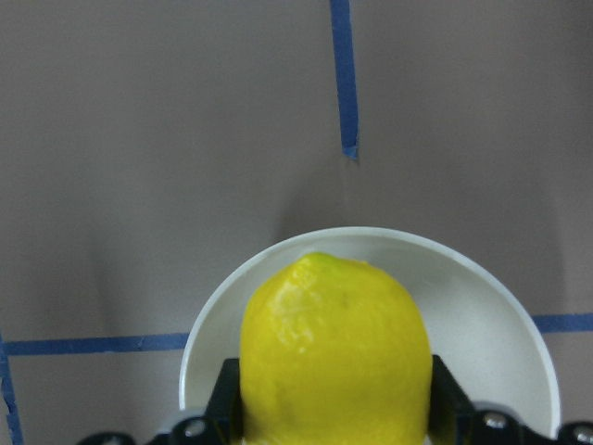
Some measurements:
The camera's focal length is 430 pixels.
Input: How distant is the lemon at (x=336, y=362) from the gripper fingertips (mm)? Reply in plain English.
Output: The fingertips are 44 mm from the lemon at (x=336, y=362).
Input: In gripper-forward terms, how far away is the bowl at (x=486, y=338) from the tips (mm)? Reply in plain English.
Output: Looks like 59 mm.
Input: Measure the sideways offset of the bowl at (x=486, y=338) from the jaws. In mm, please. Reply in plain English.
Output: It comes to 84 mm to the right.
